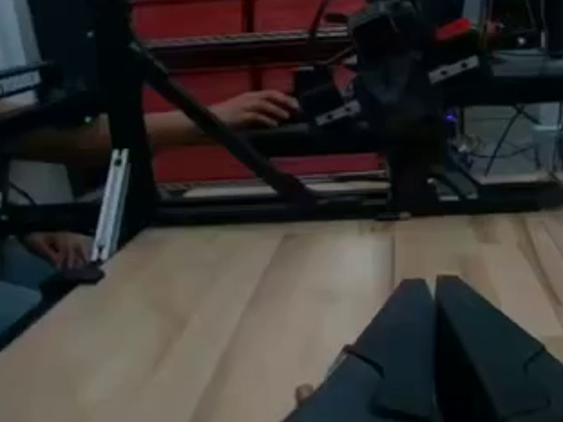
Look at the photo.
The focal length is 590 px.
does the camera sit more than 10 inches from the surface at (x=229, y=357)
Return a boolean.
True

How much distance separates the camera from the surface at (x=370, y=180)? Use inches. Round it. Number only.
35

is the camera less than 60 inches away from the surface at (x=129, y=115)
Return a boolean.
True

